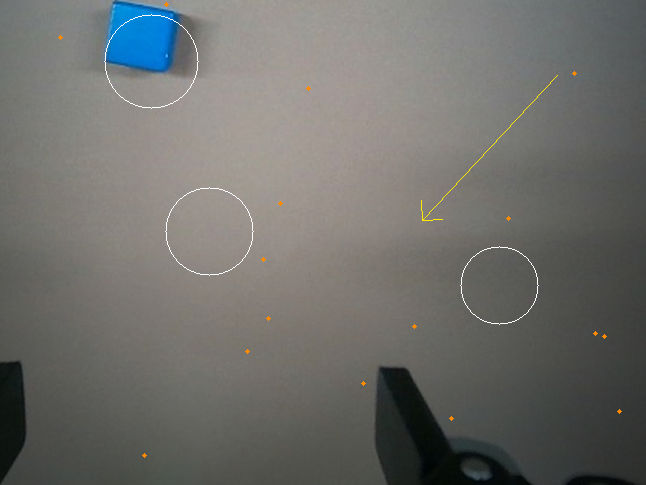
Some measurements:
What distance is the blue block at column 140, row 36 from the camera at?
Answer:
475 mm
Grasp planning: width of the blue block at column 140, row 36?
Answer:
56 mm
